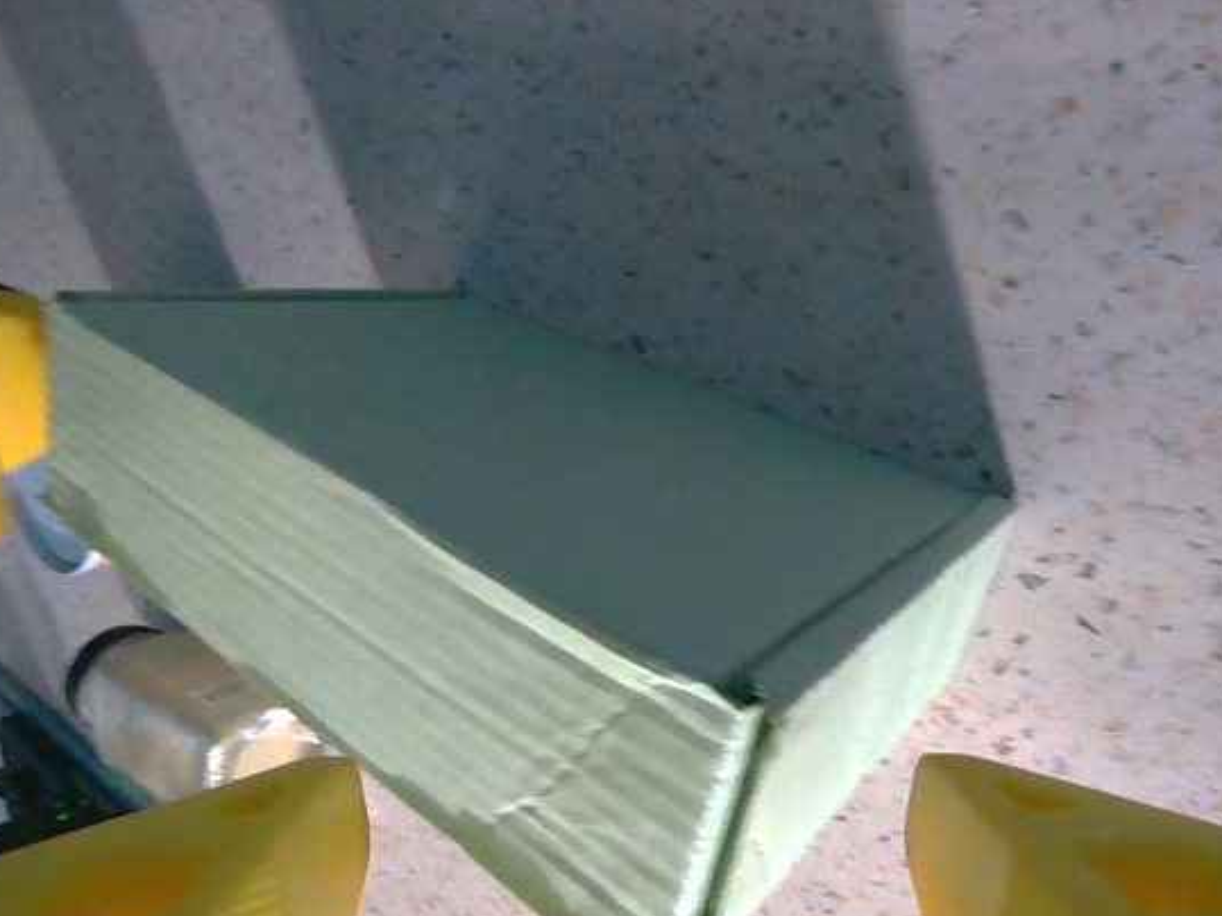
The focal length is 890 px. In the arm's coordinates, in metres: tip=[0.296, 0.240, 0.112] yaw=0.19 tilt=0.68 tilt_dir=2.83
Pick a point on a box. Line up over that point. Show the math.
Box: at (531, 599)
Spot straight below the gripper: (647, 792)
Gap right in the picture ≈ -0.015 m
Gap up in the picture ≈ 0.019 m
Picture right, in the arm's axes = (cos(yaw), sin(yaw)) = (cos(0.19), sin(0.19)) = (0.982, 0.189)
Picture up, in the arm's axes = (-sin(yaw), cos(yaw)) = (-0.189, 0.982)
Move = gap right × picture right + gap up × picture up = -0.015 × (0.982, 0.189) + 0.019 × (-0.189, 0.982) = (-0.018, 0.016) m
New position = tip + move = (0.296, 0.240) + (-0.018, 0.016) = (0.278, 0.256) m
Distance to move = √((-0.018)² + 0.016²) = 0.024 m
Already lined up (within 0.02 m)? 0.024 ≥ 0.02, so no
